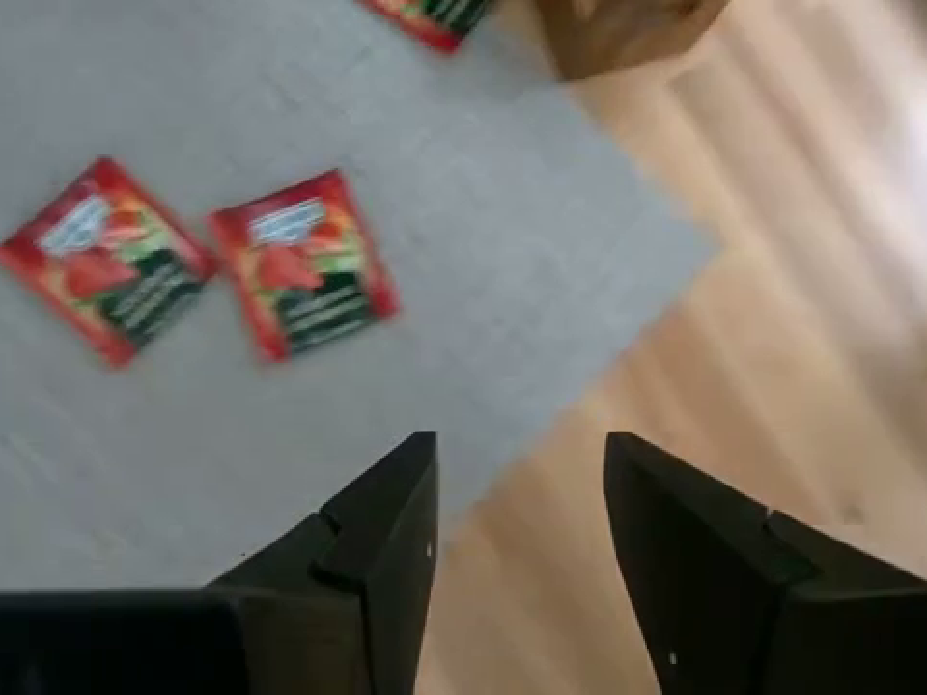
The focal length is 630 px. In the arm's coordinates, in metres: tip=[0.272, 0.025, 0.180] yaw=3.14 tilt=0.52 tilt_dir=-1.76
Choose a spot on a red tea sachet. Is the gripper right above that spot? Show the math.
Red tea sachet: at (103, 253)
Going straight down, the gripper lands at: (446, 447)
Error right in the picture ≈ -0.155 m
Error up in the picture ≈ 0.086 m
Picture right, in the arm's axes = (cos(yaw), sin(yaw)) = (cos(3.14), sin(3.14)) = (-1.000, 0.002)
Picture up, in the arm's axes = (-sin(yaw), cos(yaw)) = (-0.002, -1.000)
Move = error right × picture right + error up × picture up = -0.155 × (-1.000, 0.002) + 0.086 × (-0.002, -1.000) = (0.155, -0.086) m
Goal = tip + move = (0.272, 0.025) + (0.155, -0.086) = (0.427, -0.061) m
Length of the move = √(0.155² + (-0.086)²) = 0.177 m
Lined up (within 0.02 m)? 0.177 ≥ 0.02, so no
